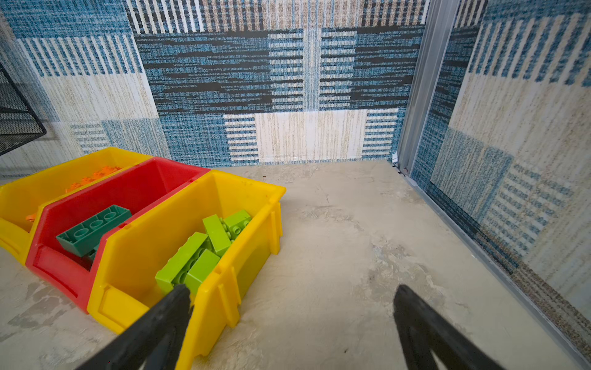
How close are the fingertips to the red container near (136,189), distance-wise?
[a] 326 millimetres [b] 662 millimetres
a
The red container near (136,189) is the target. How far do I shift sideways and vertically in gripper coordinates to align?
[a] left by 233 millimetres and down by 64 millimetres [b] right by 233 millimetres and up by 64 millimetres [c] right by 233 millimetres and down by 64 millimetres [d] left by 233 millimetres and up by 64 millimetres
a
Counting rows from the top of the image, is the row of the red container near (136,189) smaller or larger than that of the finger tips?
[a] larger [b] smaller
b
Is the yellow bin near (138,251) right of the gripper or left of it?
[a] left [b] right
a
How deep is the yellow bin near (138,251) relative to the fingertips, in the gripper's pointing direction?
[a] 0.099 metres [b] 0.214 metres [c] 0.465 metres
a
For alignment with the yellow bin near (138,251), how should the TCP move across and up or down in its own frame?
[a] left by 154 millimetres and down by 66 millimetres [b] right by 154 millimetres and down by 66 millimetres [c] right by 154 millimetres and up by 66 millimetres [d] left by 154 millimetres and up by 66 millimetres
a
